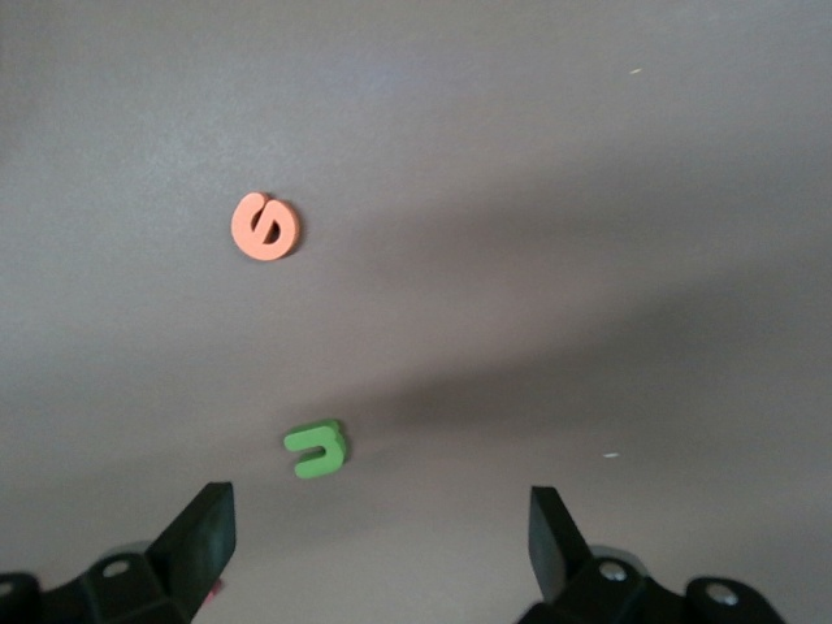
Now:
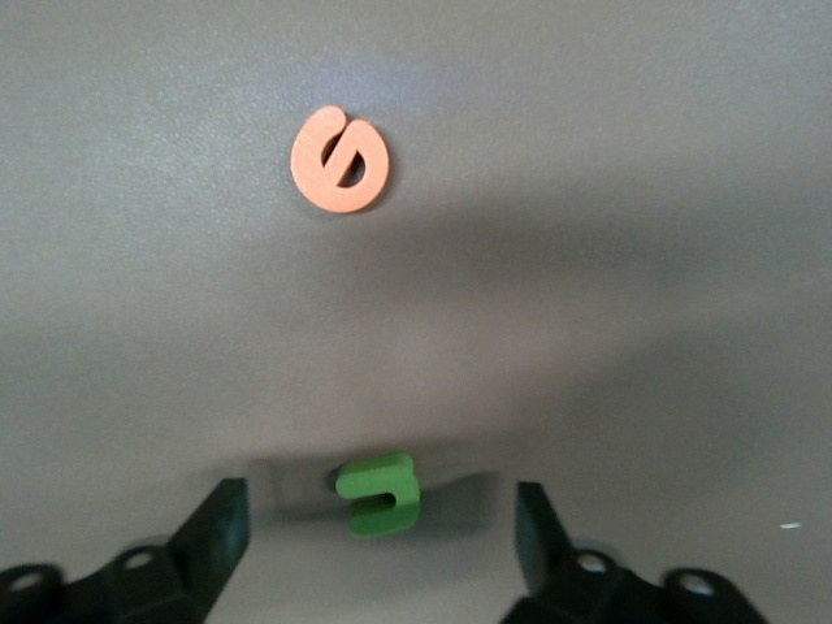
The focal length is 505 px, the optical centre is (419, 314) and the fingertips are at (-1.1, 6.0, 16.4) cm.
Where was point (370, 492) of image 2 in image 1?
[308, 446]
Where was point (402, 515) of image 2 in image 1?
[331, 461]
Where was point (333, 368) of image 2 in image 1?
[276, 362]
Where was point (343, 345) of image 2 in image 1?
[281, 346]
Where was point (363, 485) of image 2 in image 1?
[303, 441]
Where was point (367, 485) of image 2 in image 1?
[305, 441]
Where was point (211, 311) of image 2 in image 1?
[190, 329]
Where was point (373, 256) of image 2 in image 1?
[294, 286]
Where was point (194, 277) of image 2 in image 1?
[177, 307]
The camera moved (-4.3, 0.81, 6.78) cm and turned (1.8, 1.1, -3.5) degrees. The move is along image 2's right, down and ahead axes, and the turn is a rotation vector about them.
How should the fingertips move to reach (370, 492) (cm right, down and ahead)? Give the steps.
In image 1: (308, 446)
Lens distortion: small
With the camera's turn undone = (308, 446) rotated by (-1.8, -1.1, 3.5) degrees = (288, 456)
Parallax in x = 288 - 370 = -82 px
Pixels from centre = 288 - 419 = -131 px
Depth = (focal length * move right - pixels from centre * move ahead) / parallax = (505 * (-4.3) - (-131) * 6.78) / (-82) = (-2171.5 - (-888.18)) / (-82) = -1283.32 / (-82) = 15.7 cm
Right of the camera = (x - centre x) * depth / focal length = (370 - 419) * 15.7 / 505 = -1.5 cm
Down from the camera = (y - centre y) * depth / focal length = (492 - 314) * 15.7 / 505 = 5.5 cm
From the fingertips = (right, down, depth) - fingertips = (-1.5, 5.5, 15.7) - (-1.1, 6.0, 16.4) = (-0.4, -0.5, -0.7) cm
Between the fingers? yes
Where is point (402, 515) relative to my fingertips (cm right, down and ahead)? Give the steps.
In image 1: (331, 461)
Lens distortion: small
With the camera's turn undone = (331, 461) rotated by (-1.8, -1.1, 3.5) degrees = (311, 473)
Parallax in x = 311 - 402 = -91 px
Pixels from centre = 311 - 419 = -108 px
Depth = (focal length * move right - pixels from centre * move ahead) / parallax = (505 * (-4.3) - (-108) * 6.78) / (-91) = (-2171.5 - (-732.24)) / (-91) = -1439.26 / (-91) = 15.8 cm
Right of the camera = (x - centre x) * depth / focal length = (402 - 419) * 15.8 / 505 = -0.5 cm
Down from the camera = (y - centre y) * depth / focal length = (515 - 314) * 15.8 / 505 = 6.3 cm
From the fingertips = (right, down, depth) - fingertips = (-0.5, 6.3, 15.8) - (-1.1, 6.0, 16.4) = (0.6, 0.3, -0.6) cm
Between the fingers? yes
